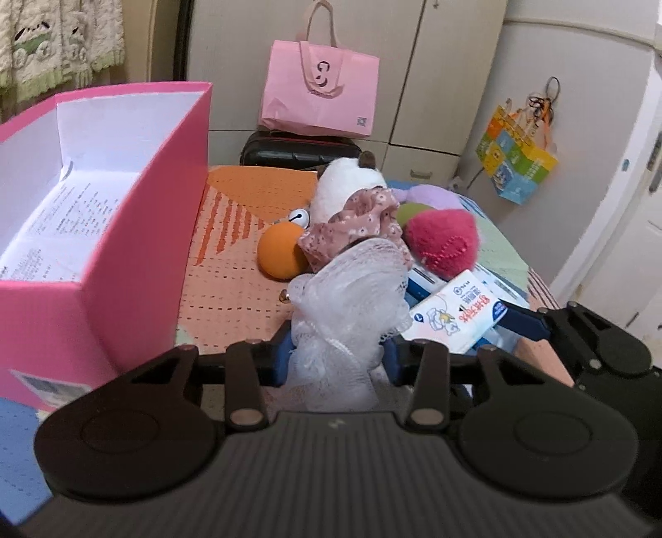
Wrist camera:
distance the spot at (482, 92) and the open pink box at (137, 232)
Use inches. Roughly 50.1 inches in a straight line.
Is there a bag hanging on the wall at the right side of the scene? Yes, a colorful bag hangs on the wall at the right.
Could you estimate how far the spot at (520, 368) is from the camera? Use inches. 3.0 inches from the camera.
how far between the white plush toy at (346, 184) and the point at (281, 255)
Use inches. My estimate is 3.1 inches.
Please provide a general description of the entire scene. The photo shows an indoor room in which a black gripper holds a white mesh item above a patterned, multicolored surface. Soft toys and a small printed package lie beyond the gripper, and a large pink box stands to the left. Pale cabinets, a pink handbag and a colorful hanging bag are visible in the background.
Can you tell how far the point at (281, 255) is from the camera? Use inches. Approximately 8.4 inches.
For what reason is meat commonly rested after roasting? Meat is commonly rested so that it retains more of its juices when it is carved.
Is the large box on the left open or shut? The large box on the left is open.
